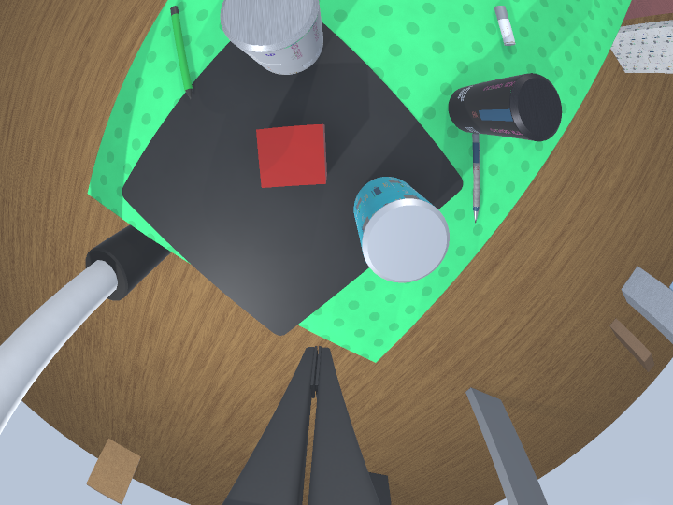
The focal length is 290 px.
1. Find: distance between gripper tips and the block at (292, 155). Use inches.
7.4 in away.
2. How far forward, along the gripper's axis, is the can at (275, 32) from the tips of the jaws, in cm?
11.1 cm along the approach axis.
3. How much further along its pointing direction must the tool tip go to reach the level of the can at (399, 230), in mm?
115 mm forward.
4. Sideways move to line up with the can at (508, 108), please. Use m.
It comes to 0.130 m to the right.
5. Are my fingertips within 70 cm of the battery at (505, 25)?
yes
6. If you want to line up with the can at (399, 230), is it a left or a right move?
I'm going with right.
